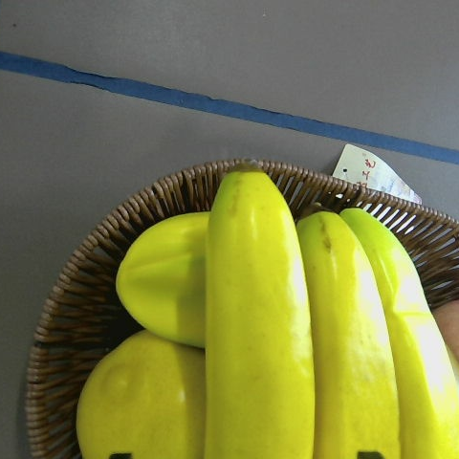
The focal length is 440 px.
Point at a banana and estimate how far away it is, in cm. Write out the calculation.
Position in the image: (260, 370)
Edge pixels: (207, 310), (308, 310)
Size in pixels = 308 − 207 = 101 px
True size ≈ 3.8 cm
Depth = focal length × true size / size in pixels = 440 × 3.8 / 101 = 16.6 cm
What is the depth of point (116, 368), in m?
0.205
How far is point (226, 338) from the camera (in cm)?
16.3
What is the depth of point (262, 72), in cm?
28.8
